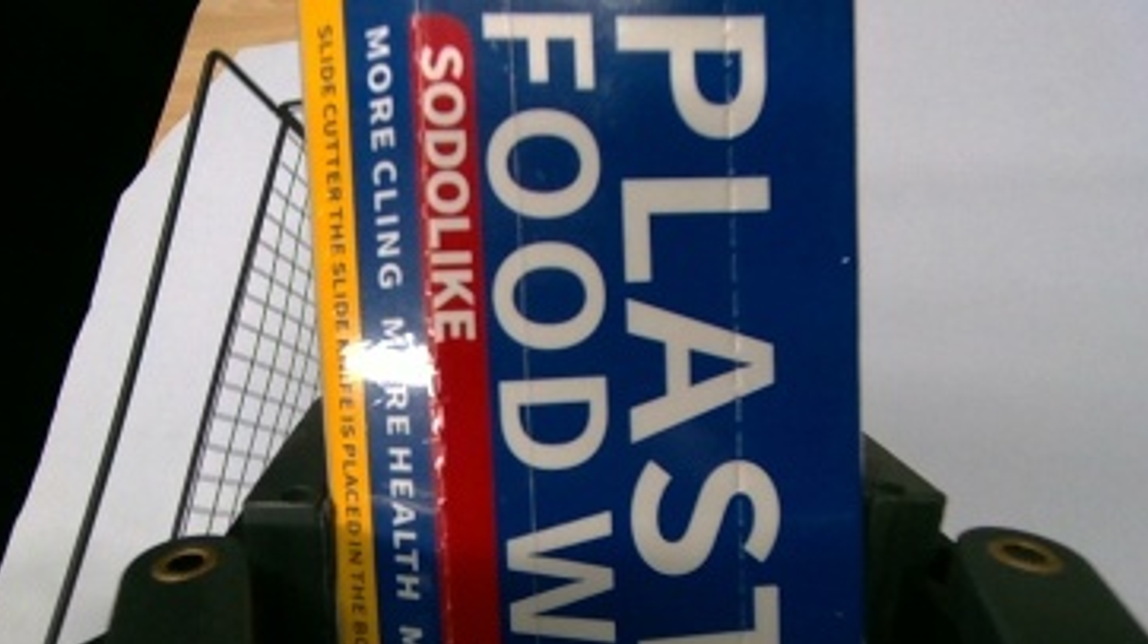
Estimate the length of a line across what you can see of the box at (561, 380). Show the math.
Real size ≈ 5.3 cm
Opposite edges: (324, 385), (857, 375)
Size in pixels = √((857 - 324)² + (385 - 375)²) = 533 px
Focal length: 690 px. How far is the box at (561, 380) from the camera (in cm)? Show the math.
Distance = focal length × real size / size in pixels = 690 × 5.3 / 533 = 6.9 cm
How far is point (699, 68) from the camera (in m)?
0.064
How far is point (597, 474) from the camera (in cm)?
6.8
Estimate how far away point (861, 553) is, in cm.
7.1
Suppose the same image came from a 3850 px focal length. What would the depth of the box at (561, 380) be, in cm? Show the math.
Distance = focal length × real size / size in pixels = 3850 × 5.3 / 533 = 38.3 cm
